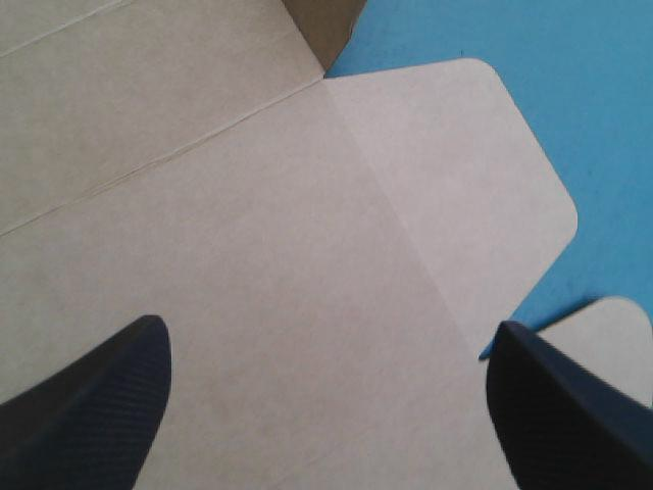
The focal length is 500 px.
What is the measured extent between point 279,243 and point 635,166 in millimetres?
221

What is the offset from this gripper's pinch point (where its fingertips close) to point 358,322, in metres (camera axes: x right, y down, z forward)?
(0.017, 0.024, 0.160)

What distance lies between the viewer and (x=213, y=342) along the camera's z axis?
27.5 centimetres

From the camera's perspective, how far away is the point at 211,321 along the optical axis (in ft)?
0.91

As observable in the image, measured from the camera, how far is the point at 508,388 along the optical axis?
111 mm

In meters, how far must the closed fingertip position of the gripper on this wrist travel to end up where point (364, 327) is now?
0.16

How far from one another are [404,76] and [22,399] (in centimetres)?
27.4

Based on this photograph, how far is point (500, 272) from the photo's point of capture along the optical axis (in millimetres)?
293

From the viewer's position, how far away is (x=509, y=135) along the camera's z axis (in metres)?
0.31

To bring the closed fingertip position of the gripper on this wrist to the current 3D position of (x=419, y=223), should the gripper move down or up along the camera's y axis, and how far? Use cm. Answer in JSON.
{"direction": "up", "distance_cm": 3.1}

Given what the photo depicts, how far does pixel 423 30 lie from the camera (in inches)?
12.41

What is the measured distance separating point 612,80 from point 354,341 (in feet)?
0.75

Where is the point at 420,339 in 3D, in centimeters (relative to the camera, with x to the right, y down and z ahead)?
(5.4, 6.6, 28.4)

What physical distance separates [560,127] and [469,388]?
166mm

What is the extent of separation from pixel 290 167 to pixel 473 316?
136 millimetres

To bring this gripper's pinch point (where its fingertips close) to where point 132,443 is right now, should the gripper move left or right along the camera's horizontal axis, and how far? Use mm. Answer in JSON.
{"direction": "left", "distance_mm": 40}

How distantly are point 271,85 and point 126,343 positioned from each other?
228mm

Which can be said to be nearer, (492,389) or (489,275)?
(492,389)

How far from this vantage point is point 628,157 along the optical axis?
1.019 feet

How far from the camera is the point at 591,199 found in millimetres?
305

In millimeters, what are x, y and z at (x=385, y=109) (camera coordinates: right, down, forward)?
(36, -67, 305)

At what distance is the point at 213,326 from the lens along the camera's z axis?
0.28 m

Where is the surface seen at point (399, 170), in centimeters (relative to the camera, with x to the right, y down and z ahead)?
(4.4, -3.0, 29.9)

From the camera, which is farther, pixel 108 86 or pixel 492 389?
pixel 108 86

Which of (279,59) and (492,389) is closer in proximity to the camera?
(492,389)
